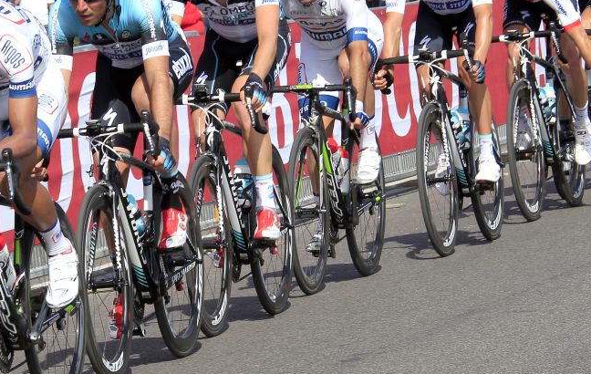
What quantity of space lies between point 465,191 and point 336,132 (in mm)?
1020

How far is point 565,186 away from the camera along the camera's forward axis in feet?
37.9

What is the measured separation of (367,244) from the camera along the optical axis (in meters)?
9.74

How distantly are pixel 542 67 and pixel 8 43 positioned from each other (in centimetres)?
658

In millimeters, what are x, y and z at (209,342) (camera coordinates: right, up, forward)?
(-479, -863, 8092)

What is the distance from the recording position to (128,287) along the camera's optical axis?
7259 mm

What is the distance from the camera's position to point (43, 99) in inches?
280

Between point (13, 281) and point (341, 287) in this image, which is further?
point (341, 287)

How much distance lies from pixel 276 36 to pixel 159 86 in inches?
49.7

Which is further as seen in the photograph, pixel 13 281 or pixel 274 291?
pixel 274 291

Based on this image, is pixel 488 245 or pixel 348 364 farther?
pixel 488 245

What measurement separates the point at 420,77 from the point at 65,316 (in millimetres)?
3888

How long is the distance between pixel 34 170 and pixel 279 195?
2.25 m

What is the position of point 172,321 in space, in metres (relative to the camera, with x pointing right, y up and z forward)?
(-0.65, -0.71, 7.70)

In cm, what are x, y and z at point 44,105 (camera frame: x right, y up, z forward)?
(-123, 40, 710)

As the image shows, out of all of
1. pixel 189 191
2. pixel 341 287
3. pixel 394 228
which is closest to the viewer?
pixel 189 191

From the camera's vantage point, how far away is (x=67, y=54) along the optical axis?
752cm

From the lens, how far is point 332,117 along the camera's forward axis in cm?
923

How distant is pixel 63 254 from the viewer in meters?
6.78

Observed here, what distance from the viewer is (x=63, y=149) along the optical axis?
1068cm

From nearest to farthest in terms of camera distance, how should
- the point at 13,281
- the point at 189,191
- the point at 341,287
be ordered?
the point at 13,281
the point at 189,191
the point at 341,287

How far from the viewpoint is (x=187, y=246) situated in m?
7.73

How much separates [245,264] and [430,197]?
1.94 m
